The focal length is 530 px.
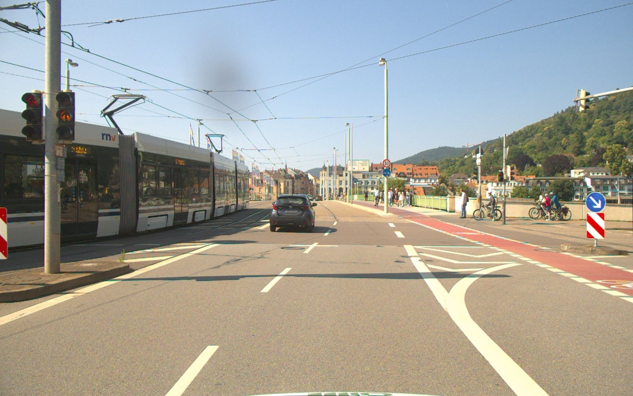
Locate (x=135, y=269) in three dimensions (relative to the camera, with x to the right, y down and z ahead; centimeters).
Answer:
(-371, 142, 1061)

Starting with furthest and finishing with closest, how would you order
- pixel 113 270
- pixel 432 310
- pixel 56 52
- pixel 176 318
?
pixel 113 270
pixel 56 52
pixel 432 310
pixel 176 318

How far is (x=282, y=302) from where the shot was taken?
24.9ft

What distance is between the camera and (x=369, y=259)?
13.0m

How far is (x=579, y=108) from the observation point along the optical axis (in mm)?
22450

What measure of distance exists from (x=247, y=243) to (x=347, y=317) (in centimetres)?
1010

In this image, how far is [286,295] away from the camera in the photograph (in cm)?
803

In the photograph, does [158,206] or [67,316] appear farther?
[158,206]

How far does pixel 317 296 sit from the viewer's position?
26.4 ft

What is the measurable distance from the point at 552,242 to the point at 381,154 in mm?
20845

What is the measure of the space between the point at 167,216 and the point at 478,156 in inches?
775

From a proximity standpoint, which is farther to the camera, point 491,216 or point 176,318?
point 491,216

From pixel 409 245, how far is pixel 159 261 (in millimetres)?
7800

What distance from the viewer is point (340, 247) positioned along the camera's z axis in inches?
612

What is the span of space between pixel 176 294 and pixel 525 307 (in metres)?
5.10

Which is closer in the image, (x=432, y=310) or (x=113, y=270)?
(x=432, y=310)

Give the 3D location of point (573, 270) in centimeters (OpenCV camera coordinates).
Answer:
(540, 155, 1141)

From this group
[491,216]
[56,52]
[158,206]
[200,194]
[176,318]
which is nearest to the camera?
[176,318]

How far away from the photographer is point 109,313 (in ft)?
22.4

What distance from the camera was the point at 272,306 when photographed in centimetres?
729

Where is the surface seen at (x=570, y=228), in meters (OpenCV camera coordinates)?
(12.46, 1.61, 26.67)

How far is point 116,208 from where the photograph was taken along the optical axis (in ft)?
58.3

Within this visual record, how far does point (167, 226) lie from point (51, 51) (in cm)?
1295
